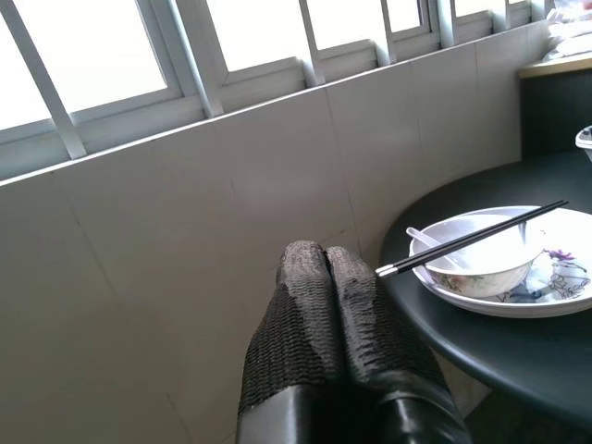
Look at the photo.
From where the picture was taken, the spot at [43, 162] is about 45.3 centimeters away.
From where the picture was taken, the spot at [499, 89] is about 81.0 centimeters away.
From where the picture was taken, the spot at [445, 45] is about 80.2 centimeters away.
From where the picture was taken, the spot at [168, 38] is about 50.4 centimeters away.
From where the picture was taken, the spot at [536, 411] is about 29.0 centimeters away.
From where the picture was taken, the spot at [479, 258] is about 41.7 centimeters away.
